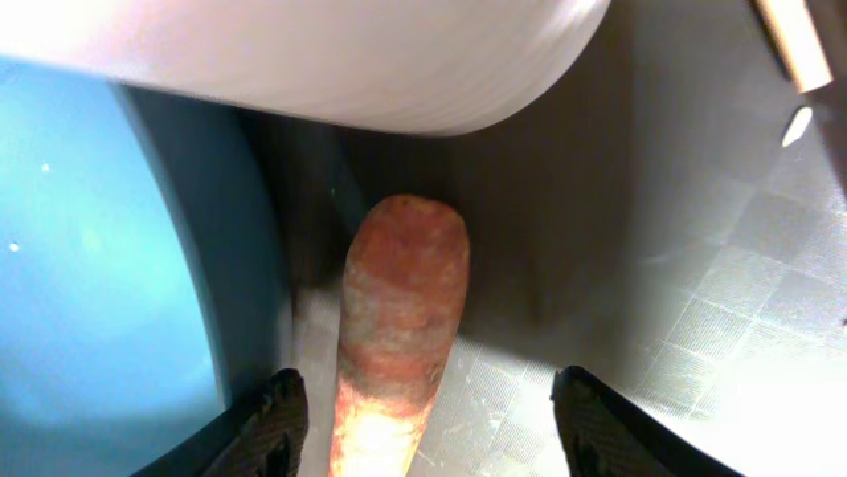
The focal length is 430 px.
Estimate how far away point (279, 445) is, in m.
0.086
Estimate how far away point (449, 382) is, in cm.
11.8
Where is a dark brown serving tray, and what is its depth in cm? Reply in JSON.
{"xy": [688, 330], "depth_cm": 9.4}
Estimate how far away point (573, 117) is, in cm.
8.9
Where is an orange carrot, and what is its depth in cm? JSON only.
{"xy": [401, 305], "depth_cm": 8.7}
